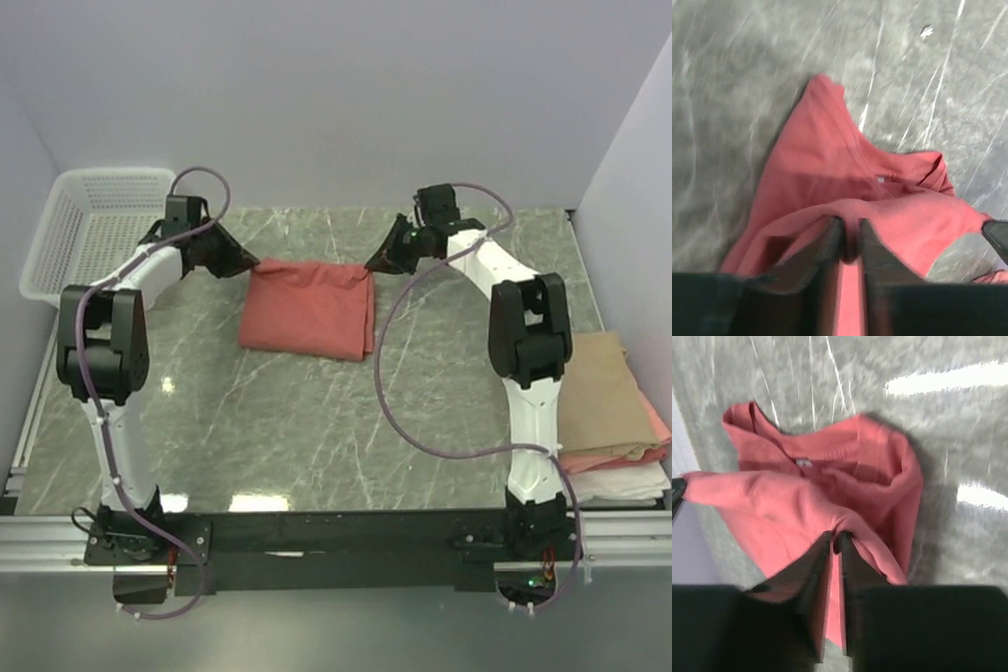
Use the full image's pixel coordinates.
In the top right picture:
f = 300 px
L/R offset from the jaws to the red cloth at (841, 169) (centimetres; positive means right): -1.1
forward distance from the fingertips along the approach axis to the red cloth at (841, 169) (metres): 0.072
